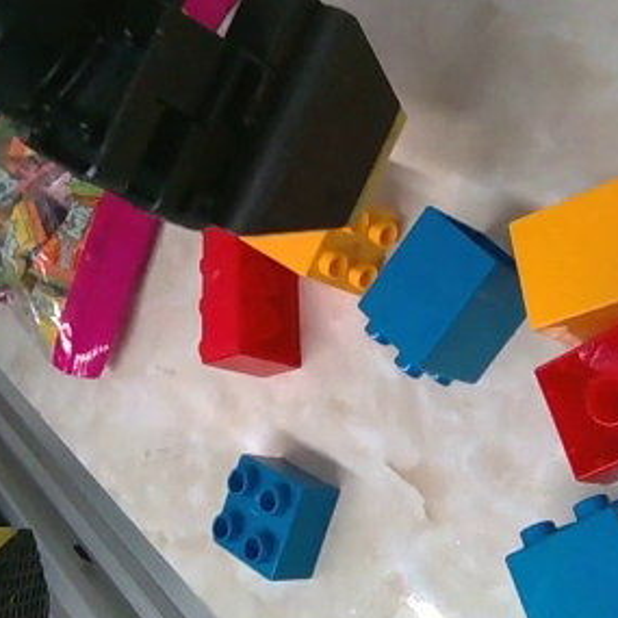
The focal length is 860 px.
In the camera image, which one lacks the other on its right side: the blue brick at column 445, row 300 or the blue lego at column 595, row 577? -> the blue lego
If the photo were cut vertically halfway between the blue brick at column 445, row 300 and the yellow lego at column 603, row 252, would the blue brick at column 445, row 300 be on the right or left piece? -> left
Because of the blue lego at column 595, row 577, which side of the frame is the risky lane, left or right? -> right
